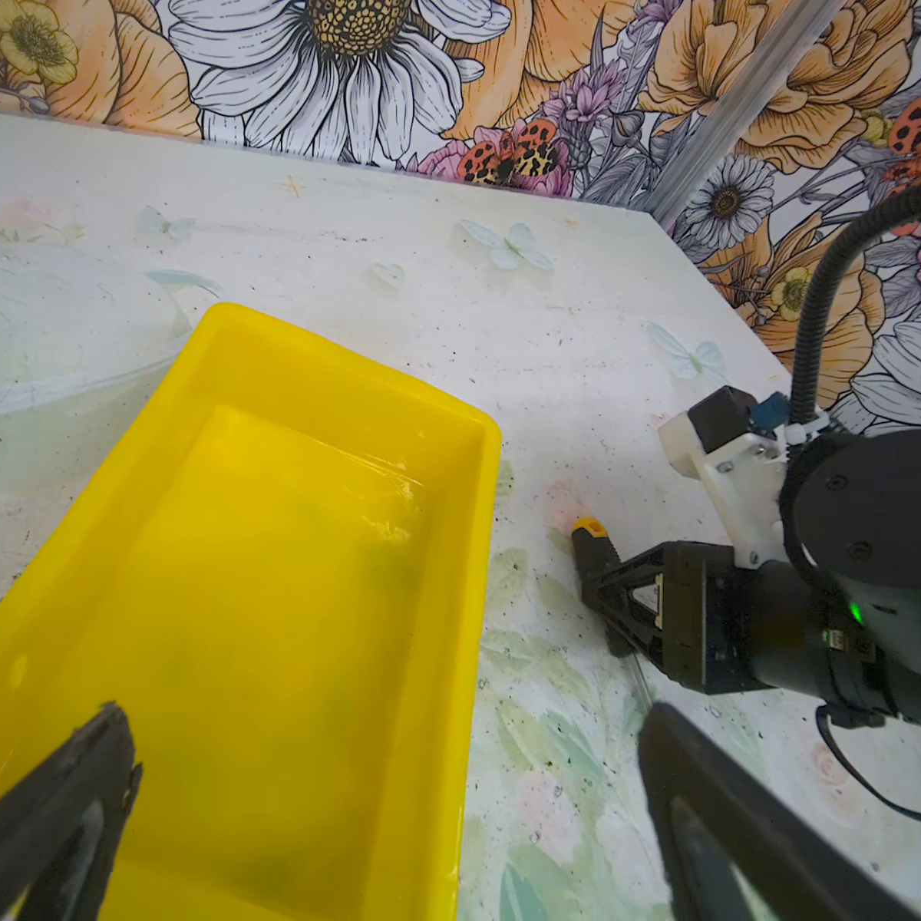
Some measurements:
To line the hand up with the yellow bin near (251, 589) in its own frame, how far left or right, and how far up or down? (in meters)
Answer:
0.072 to the left, 0.102 down
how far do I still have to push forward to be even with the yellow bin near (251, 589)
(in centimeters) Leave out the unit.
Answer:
15.6
